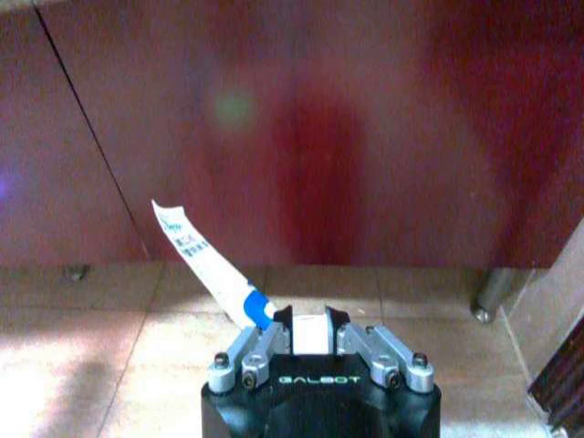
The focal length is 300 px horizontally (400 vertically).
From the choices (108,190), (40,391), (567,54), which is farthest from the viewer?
(40,391)

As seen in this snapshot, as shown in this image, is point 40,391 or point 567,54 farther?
point 40,391

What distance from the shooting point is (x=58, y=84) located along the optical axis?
40.6cm

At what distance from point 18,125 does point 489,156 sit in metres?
0.691

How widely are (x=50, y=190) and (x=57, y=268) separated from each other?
1.605 ft

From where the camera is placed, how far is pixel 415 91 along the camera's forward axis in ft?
1.227

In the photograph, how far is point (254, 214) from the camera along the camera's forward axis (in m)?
0.505

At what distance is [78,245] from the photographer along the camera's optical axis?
57.7cm

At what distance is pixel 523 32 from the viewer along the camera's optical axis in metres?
0.332

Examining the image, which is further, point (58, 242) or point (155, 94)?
point (58, 242)

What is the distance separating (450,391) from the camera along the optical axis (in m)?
0.598

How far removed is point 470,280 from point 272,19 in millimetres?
672

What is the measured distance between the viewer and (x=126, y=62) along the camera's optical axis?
38.1 cm

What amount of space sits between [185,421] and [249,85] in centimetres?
52.6

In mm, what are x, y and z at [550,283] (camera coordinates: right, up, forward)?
(468, -80, 537)

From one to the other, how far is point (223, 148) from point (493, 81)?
361 millimetres

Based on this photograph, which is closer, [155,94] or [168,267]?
[155,94]

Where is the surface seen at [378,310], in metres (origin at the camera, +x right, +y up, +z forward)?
(0.201, -0.154, 0.712)

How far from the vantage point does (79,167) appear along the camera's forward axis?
47.7 cm

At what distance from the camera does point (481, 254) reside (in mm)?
515

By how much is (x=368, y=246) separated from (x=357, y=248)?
0.019 metres

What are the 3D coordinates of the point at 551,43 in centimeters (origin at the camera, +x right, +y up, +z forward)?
(29.3, 15.5, 33.6)

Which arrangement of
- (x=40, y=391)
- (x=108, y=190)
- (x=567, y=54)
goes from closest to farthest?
(x=567, y=54)
(x=108, y=190)
(x=40, y=391)
